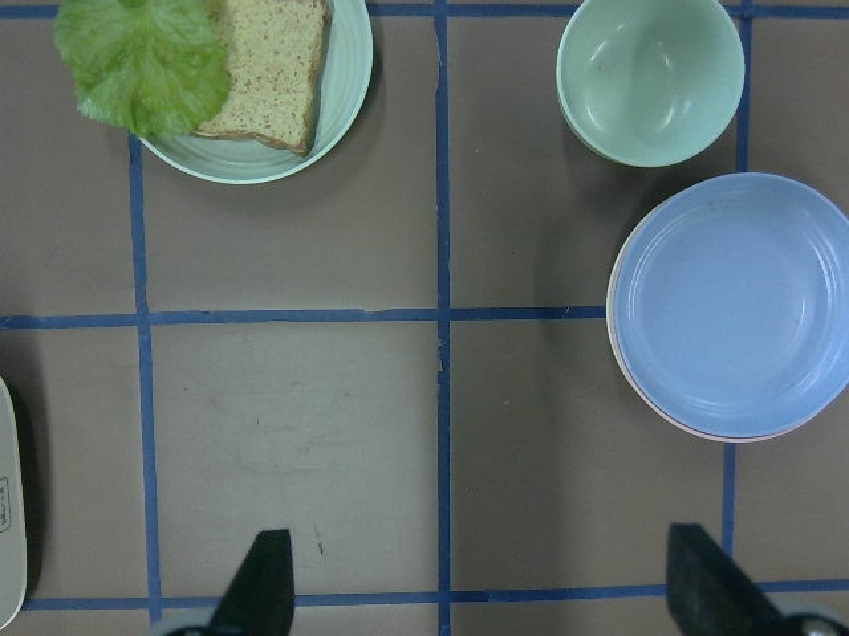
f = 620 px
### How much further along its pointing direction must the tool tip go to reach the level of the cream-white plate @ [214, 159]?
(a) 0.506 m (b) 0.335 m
b

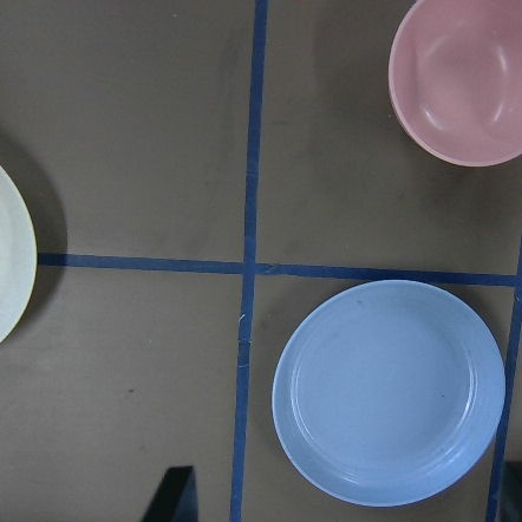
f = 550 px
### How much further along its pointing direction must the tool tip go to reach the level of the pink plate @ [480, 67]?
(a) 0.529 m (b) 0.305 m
b

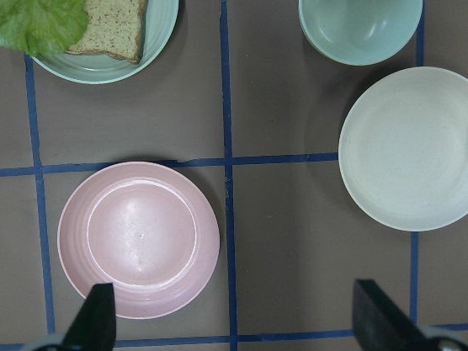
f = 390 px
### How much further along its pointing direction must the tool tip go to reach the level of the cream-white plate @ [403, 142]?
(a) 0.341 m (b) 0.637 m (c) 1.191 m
a

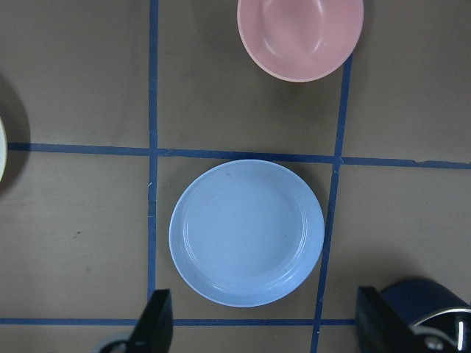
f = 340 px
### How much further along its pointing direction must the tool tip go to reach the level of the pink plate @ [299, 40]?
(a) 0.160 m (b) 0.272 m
b

